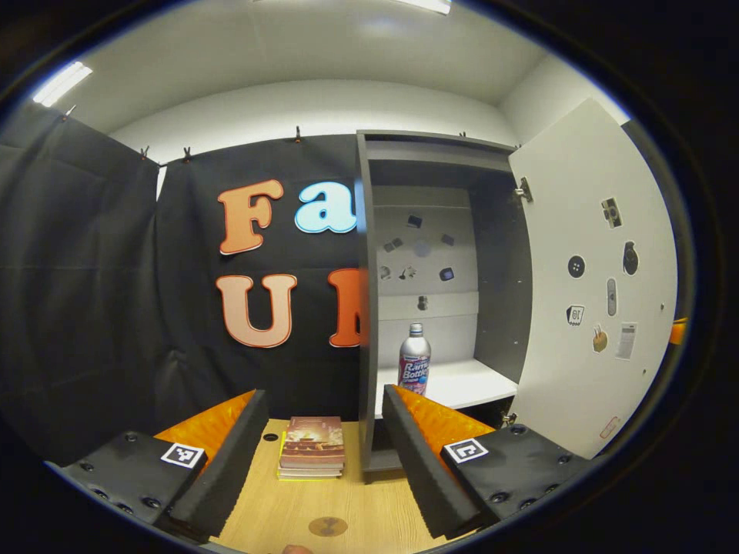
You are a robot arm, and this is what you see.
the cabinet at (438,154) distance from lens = 48.4 centimeters
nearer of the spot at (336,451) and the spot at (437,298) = the spot at (336,451)
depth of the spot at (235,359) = 86.4 centimeters
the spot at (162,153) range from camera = 83.0 centimeters
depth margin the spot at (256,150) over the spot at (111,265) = 38.7 centimeters
